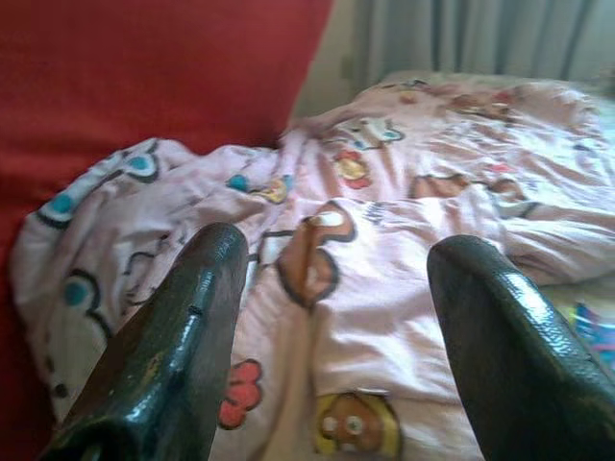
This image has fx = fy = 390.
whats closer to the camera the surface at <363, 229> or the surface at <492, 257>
the surface at <492, 257>
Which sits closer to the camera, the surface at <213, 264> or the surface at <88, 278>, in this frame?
the surface at <213, 264>
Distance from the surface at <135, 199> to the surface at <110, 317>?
133 millimetres
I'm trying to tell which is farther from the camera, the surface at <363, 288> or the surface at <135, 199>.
the surface at <135, 199>
